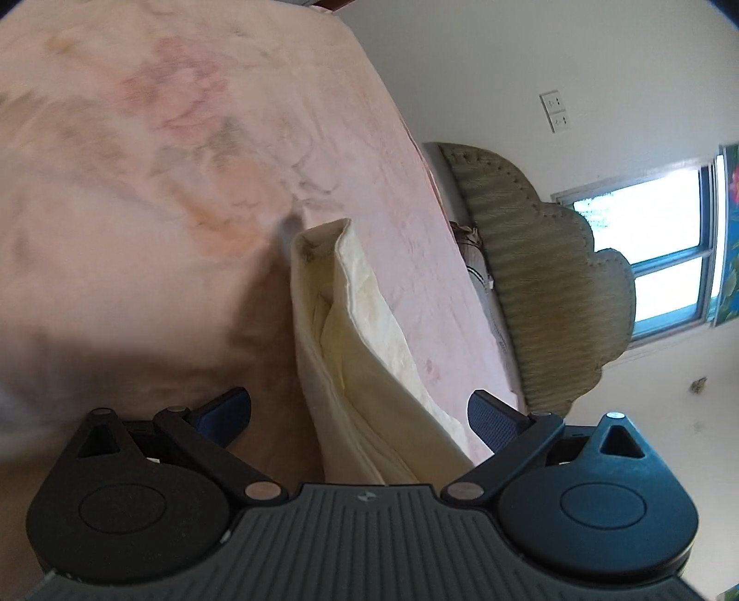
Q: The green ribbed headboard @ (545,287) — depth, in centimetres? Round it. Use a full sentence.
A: The range from the camera to the green ribbed headboard @ (545,287) is 164 centimetres.
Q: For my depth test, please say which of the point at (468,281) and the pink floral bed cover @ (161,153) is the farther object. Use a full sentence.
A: Between the pink floral bed cover @ (161,153) and the point at (468,281), the one that lies farther from the camera is the point at (468,281).
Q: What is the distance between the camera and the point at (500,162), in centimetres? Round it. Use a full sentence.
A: From the viewpoint of this photo, the point at (500,162) is 134 centimetres away.
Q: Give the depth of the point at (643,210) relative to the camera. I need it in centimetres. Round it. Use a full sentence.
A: The camera sees the point at (643,210) at a depth of 133 centimetres.
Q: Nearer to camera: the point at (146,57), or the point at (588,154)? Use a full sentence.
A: In the comparison between the point at (146,57) and the point at (588,154), the closer to the camera is the point at (146,57).
